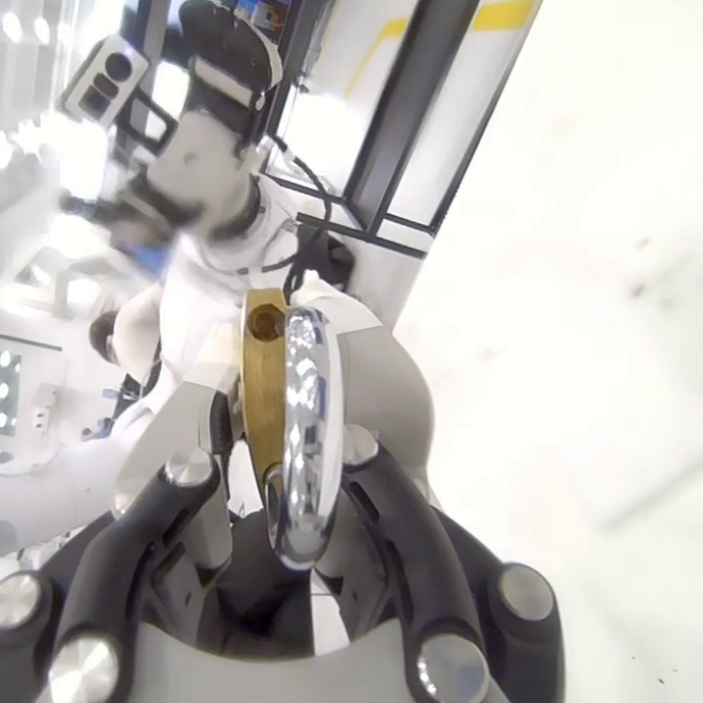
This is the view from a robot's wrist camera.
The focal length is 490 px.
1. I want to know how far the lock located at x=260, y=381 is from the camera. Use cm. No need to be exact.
10 cm.
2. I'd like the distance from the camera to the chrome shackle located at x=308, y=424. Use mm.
81 mm.
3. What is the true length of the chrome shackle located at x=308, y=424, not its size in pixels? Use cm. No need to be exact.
5 cm.
